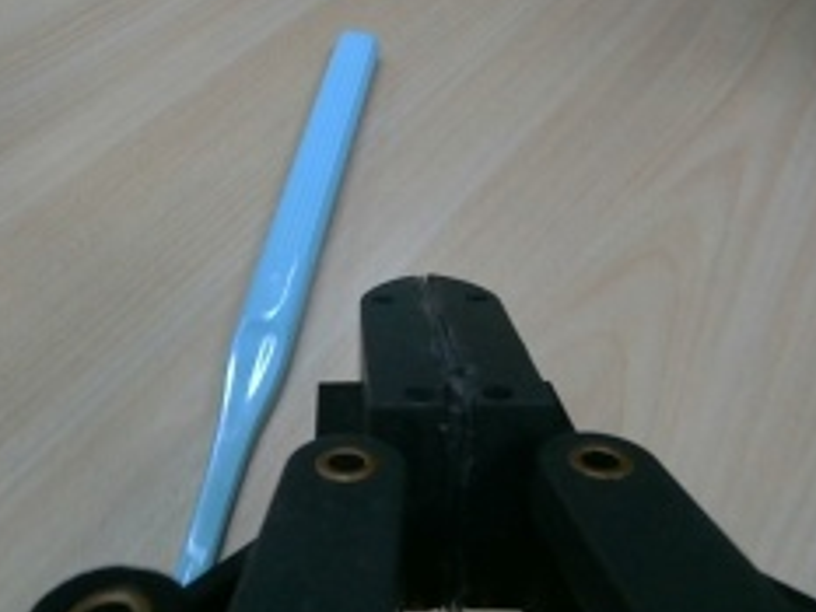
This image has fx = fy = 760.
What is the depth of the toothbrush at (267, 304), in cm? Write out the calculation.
Physical span: about 1.3 cm
Opposite edges: (246, 298), (303, 315)
Span in pixels = sqrt((303 - 246)^2 + (315 - 298)^2) = 59 px
Depth = focal length * physical span / span in pixels = 760 * 1.3 / 59 = 16.7 cm
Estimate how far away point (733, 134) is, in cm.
21.8
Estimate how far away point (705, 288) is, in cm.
18.4
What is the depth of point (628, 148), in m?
0.212
